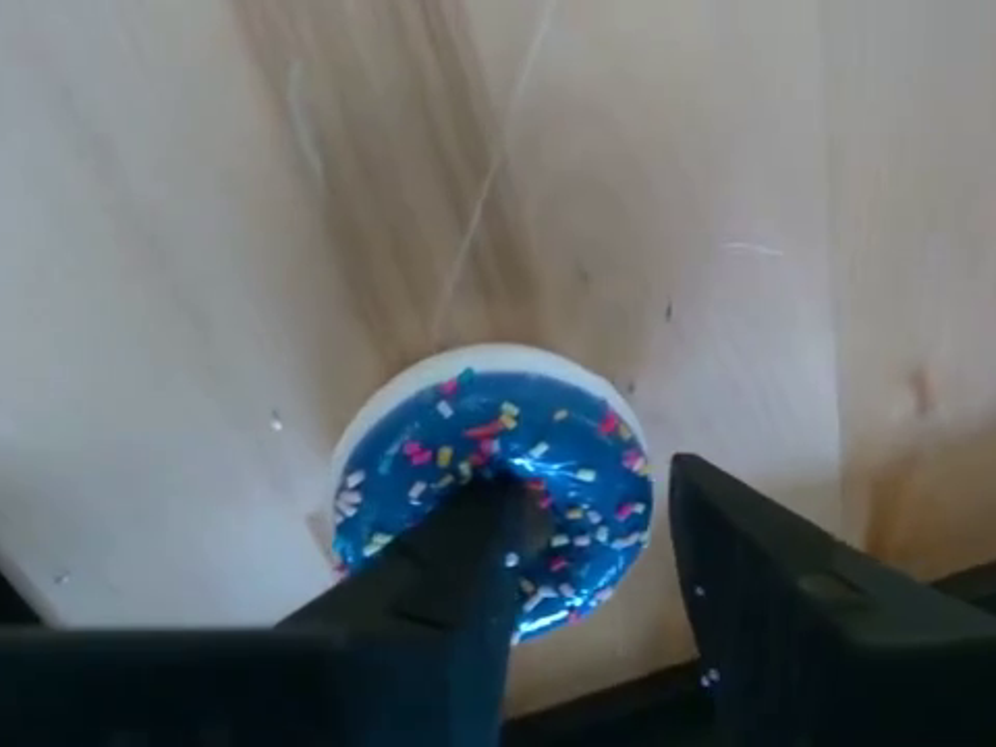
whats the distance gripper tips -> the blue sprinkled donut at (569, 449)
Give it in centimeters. 1.0 centimeters
